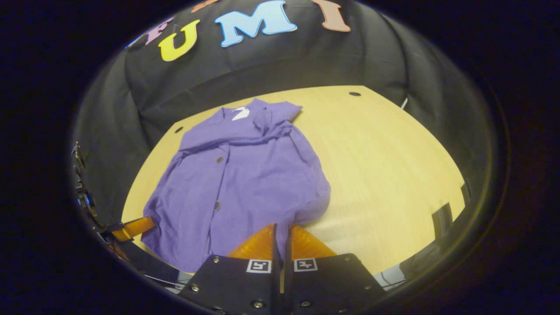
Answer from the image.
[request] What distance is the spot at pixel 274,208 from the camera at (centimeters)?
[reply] Estimated at 20 cm.
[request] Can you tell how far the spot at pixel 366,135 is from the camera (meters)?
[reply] I'd say 0.29 m.
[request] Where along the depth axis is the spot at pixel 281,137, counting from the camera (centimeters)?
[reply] The camera is 32 cm from the spot at pixel 281,137.
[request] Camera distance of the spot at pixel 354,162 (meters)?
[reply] 0.24 m.
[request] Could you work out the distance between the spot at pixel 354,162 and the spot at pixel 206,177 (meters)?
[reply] Around 0.30 m.
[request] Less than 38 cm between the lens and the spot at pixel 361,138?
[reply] Yes.
